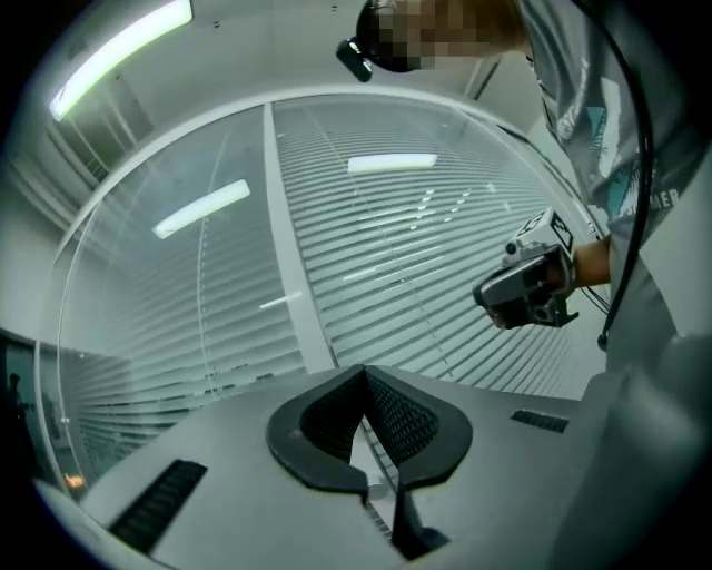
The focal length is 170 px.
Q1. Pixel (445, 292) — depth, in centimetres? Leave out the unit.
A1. 29.1

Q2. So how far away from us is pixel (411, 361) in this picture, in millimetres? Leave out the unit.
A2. 243

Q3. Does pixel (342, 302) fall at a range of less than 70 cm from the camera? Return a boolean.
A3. true

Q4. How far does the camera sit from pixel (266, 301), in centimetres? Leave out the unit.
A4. 24.4

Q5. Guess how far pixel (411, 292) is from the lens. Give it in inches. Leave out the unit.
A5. 11.3

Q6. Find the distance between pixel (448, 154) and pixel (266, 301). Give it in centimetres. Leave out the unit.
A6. 75.4

